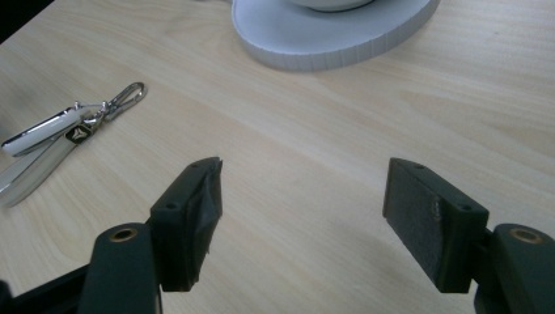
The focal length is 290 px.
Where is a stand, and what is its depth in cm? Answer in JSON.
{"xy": [327, 33], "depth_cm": 20.3}
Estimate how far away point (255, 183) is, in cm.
17.7
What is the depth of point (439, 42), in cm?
18.8
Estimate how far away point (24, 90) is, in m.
0.32
